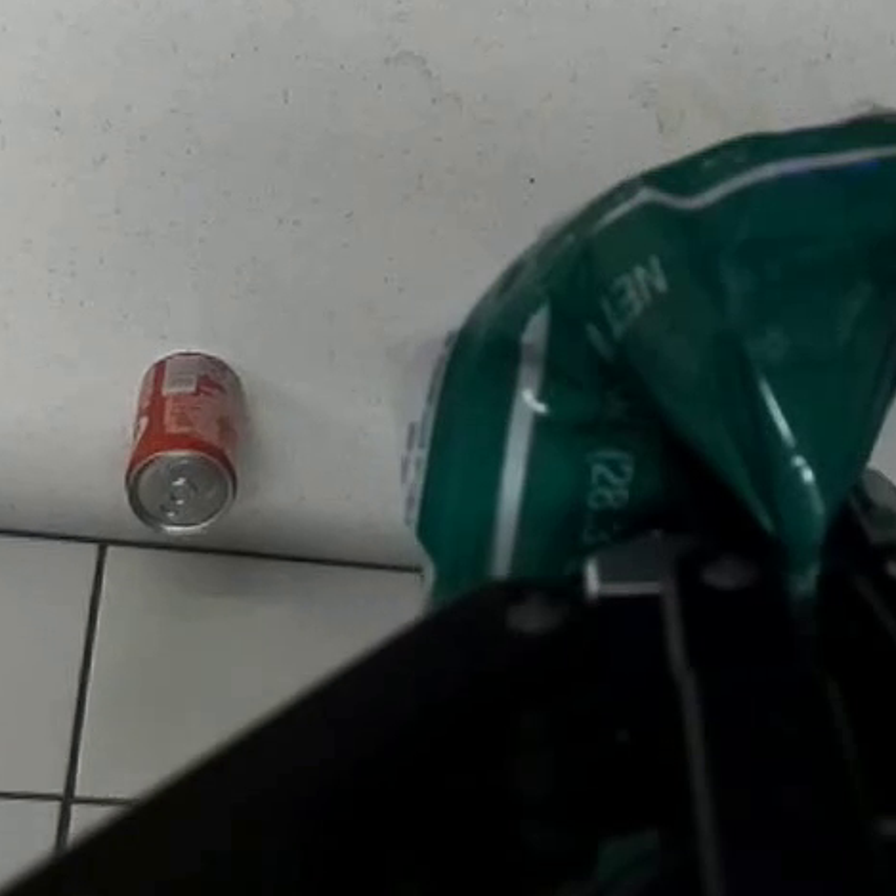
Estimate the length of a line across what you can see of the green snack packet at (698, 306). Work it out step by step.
True size ≈ 4.0 cm
Edge pixels: (578, 211), (871, 445)
Size in pixels = √((871 - 578)² + (445 - 211)²) = 375 px
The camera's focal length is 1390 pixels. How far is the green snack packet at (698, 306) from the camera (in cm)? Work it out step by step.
Depth = focal length · true size / size in pixels = 1390 · 4.0 / 375 = 14.8 cm
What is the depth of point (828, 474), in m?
0.13
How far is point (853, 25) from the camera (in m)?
0.76
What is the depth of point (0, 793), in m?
0.68
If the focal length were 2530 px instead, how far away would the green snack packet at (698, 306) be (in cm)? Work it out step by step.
Depth = focal length · true size / size in pixels = 2530 · 4.0 / 375 = 27.0 cm
